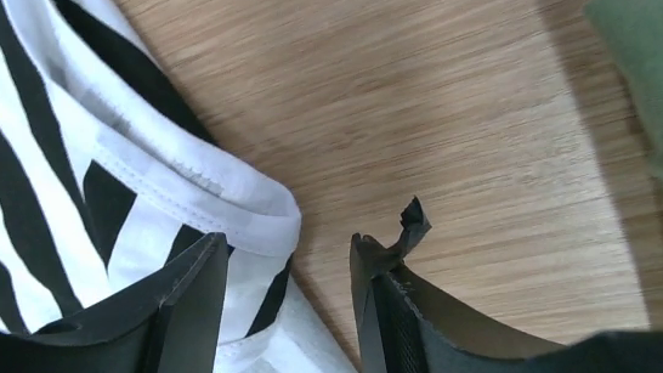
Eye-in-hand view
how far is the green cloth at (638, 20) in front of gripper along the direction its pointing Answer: approx. 1.1 cm
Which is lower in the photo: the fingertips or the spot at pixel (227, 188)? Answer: the fingertips
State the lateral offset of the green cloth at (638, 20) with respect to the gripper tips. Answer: right 7.6 cm
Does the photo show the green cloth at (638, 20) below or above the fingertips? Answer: above
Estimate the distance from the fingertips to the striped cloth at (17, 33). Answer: approx. 11.7 cm
